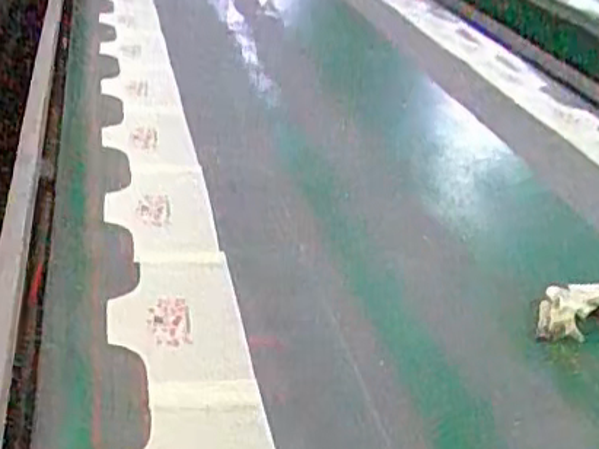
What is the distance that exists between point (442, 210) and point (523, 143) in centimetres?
16.6

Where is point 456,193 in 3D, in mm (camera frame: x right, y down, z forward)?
(257, -51, 1344)

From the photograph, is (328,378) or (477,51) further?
(477,51)

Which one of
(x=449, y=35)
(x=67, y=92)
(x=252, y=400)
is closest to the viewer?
(x=252, y=400)

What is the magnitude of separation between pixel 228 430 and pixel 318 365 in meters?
0.311

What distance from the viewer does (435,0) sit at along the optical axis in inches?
66.03

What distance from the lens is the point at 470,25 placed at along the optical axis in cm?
187.9

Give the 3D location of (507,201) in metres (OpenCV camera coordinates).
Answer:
(0.342, -0.037, 1.349)

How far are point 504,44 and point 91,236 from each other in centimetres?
129.4

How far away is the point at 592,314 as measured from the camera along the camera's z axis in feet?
3.379

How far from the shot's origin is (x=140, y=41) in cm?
164.6

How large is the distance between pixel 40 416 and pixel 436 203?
741 millimetres

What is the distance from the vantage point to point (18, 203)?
1439mm

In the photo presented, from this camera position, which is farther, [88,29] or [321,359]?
[88,29]

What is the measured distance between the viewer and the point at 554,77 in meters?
2.239

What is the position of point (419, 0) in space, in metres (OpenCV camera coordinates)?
(0.252, -0.473, 1.735)

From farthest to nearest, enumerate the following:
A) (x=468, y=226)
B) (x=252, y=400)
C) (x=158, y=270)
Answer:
(x=468, y=226)
(x=158, y=270)
(x=252, y=400)

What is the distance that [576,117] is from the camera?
1720 millimetres

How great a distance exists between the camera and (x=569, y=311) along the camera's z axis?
0.991m

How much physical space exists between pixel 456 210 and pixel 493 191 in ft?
0.261

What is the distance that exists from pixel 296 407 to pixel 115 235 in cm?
33.3

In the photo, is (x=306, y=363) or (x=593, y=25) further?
(x=593, y=25)

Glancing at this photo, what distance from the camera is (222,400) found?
0.809 m
